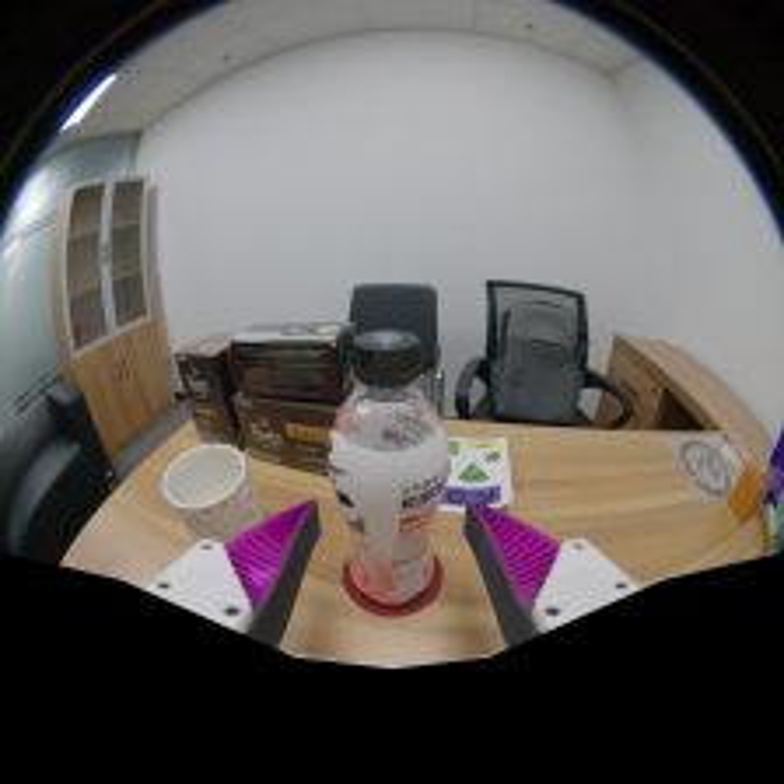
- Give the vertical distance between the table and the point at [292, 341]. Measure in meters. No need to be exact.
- Approximately 0.17 m
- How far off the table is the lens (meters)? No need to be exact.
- Approximately 0.25 m
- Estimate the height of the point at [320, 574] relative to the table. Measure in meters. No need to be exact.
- Approximately 0.00 m
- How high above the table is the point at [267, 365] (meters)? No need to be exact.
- Approximately 0.14 m
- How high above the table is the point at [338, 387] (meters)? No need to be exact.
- Approximately 0.12 m
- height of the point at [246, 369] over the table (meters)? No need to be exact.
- Approximately 0.14 m
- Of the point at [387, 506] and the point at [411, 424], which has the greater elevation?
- The point at [411, 424]
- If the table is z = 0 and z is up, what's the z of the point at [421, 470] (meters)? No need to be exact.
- Approximately 0.16 m
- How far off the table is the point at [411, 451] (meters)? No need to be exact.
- Approximately 0.17 m
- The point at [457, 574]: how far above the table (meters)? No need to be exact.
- Approximately 0.00 m
